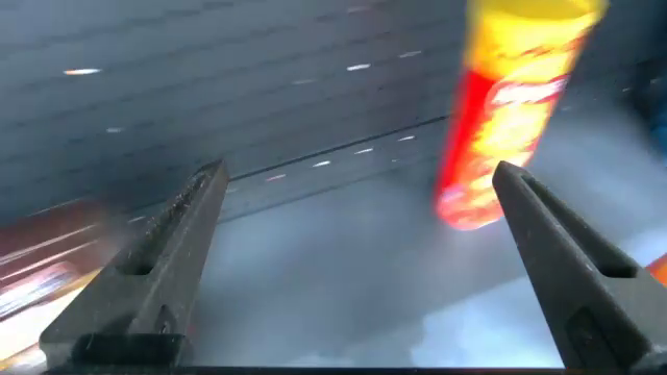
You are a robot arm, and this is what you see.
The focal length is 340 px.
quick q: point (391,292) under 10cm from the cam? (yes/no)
no
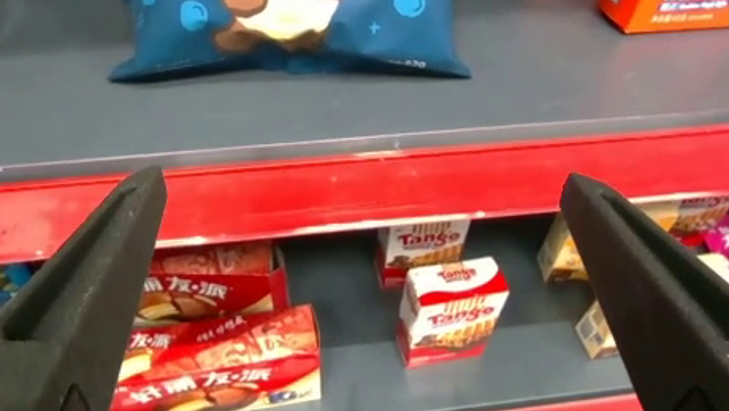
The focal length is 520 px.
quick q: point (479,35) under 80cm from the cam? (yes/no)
yes
